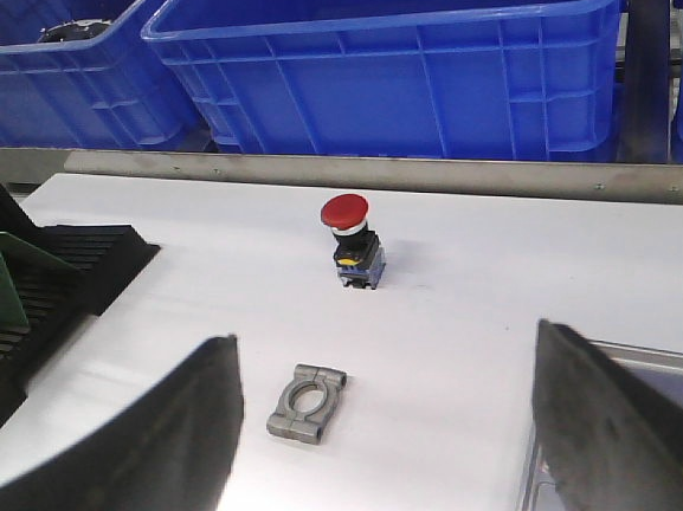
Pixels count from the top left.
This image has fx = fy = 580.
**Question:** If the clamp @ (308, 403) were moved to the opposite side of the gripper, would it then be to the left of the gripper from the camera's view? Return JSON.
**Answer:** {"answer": "no"}

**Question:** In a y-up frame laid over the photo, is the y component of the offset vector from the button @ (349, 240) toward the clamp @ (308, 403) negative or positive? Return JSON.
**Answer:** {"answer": "negative"}

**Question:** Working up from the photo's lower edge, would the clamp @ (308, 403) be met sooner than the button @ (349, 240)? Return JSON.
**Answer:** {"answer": "yes"}

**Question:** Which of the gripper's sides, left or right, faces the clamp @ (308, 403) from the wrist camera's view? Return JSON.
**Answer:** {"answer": "left"}

